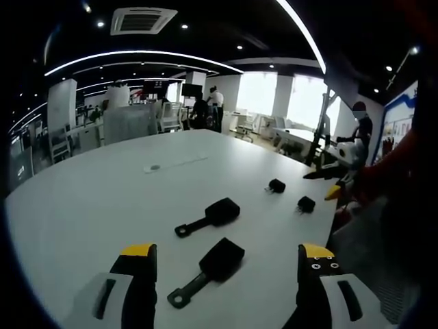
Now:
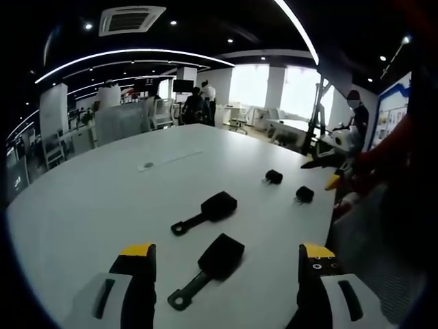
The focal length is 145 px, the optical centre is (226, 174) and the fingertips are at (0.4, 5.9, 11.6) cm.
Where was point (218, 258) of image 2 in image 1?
[219, 261]
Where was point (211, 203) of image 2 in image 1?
[214, 208]
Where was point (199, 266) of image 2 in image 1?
[200, 267]
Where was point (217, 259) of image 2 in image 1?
[217, 261]
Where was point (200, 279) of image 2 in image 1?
[200, 280]
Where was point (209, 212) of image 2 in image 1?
[213, 216]
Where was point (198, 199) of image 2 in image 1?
[202, 203]
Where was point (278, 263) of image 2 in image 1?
[277, 268]
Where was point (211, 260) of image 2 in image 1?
[211, 262]
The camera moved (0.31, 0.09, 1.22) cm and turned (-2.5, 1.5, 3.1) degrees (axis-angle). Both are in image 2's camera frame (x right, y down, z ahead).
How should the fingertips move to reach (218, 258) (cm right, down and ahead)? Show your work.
Same point in image 1: (219, 261)
Lens distortion: too large to triangulate
Depth by eye ≈ 20.5 cm
Right of the camera ≈ -1.2 cm
Down from the camera ≈ 13.6 cm
From the fingertips = (right, down, depth) - fingertips = (-1.2, 13.6, 20.5) - (0.4, 5.9, 11.6) = (-1.6, 7.7, 8.9) cm
Between the fingers? no
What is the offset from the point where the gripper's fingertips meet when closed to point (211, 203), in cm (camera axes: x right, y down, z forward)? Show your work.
Same point in image 1: (214, 208)
Lens distortion: small
With the camera's turn undone = (214, 208) rotated by (2.5, -1.5, -3.1) degrees = (212, 202)
Disparity in x = 212 - 211 = 1 px, too small to triangulate
Depth by eye ≈ 31.9 cm
Right of the camera = (x - centre x) × depth / focal length = (211 - 226) × 31.9 / 145 = -3.3 cm
Down from the camera = (y - centre y) × depth / focal length = (203 - 174) × 31.9 / 145 = 6.4 cm
From the fingertips = (right, down, depth) - fingertips = (-3.3, 6.4, 31.9) - (0.4, 5.9, 11.6) = (-3.7, 0.5, 20.3) cm
Between the fingers? no
